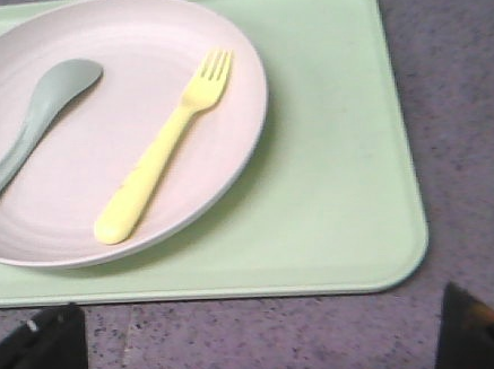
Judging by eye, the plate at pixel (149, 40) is forty-two centimetres from the camera.
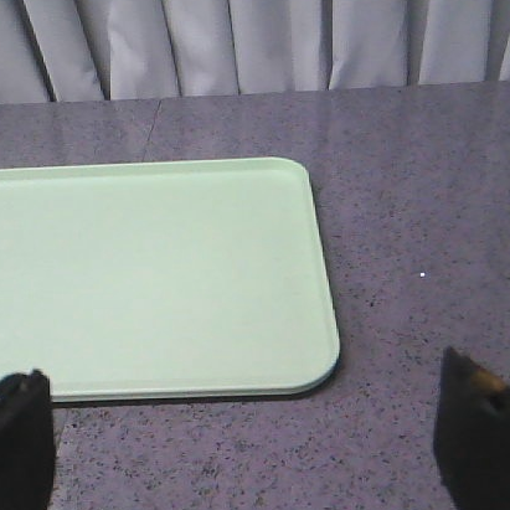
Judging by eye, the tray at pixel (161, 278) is forty-four centimetres from the camera.
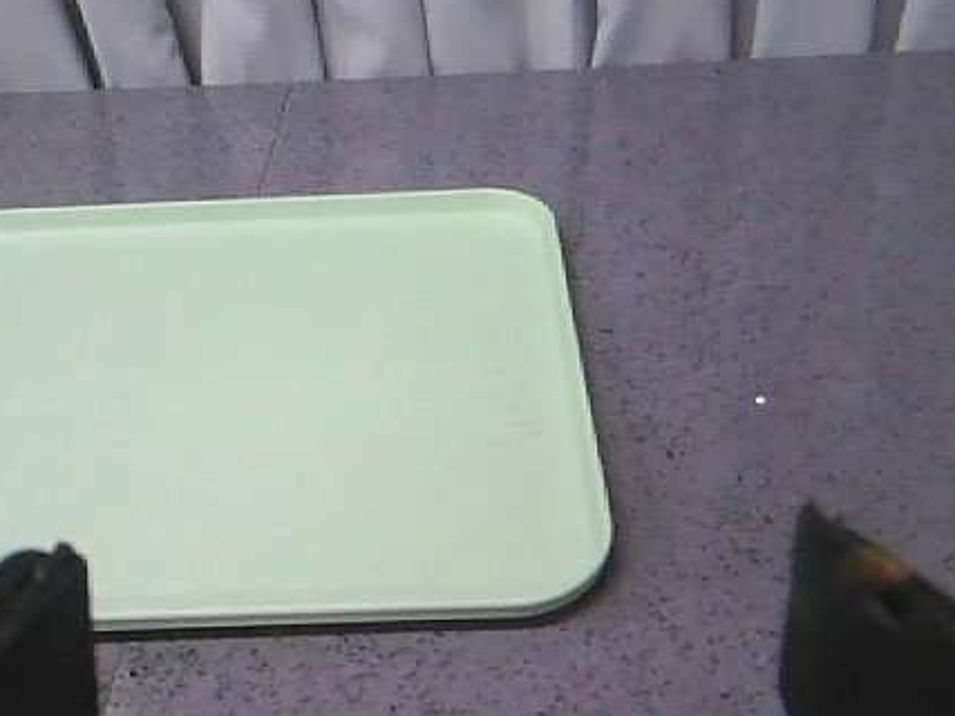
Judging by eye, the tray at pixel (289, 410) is forty-four centimetres from the camera.
